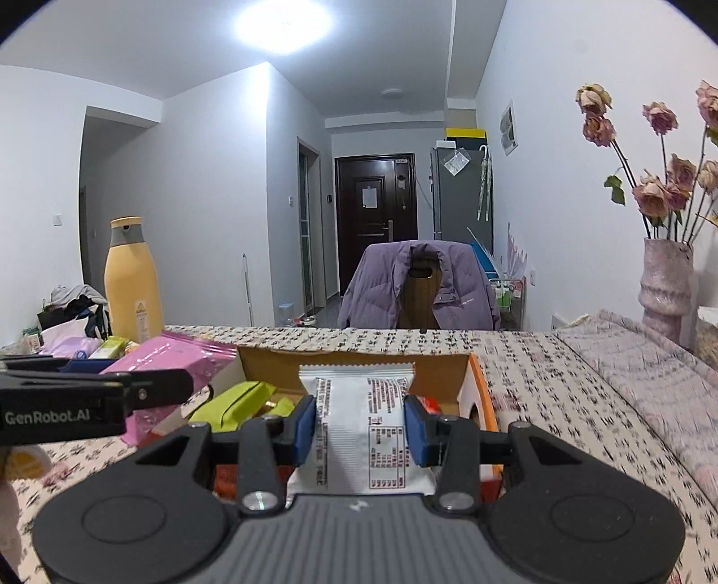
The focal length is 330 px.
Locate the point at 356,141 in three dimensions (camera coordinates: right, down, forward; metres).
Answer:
(-0.057, -2.686, 4.380)

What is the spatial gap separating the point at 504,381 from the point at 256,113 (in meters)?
3.066

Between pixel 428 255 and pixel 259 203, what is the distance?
2042 millimetres

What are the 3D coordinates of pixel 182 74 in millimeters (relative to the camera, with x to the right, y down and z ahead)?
(-1702, -2404, 2186)

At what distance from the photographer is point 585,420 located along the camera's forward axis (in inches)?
13.31

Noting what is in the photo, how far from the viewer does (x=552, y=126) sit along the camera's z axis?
120.8 centimetres

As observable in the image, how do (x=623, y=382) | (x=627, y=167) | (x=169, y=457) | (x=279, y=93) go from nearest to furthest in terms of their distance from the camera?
(x=169, y=457), (x=623, y=382), (x=627, y=167), (x=279, y=93)

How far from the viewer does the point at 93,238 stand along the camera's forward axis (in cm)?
311.0

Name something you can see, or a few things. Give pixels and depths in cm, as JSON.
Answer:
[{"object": "box", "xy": [448, 366], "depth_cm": 40.4}, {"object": "white snack packet", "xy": [359, 422], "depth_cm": 13.0}]

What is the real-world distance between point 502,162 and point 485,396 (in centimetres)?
258.0

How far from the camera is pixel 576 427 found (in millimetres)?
328

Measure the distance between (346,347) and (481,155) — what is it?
9.358ft

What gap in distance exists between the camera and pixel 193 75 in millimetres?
2268

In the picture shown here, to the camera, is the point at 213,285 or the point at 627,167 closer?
the point at 627,167

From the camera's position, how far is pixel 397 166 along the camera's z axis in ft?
14.580

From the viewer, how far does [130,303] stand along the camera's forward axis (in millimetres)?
620

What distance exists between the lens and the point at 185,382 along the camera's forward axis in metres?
0.144

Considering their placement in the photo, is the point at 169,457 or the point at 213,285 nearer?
the point at 169,457
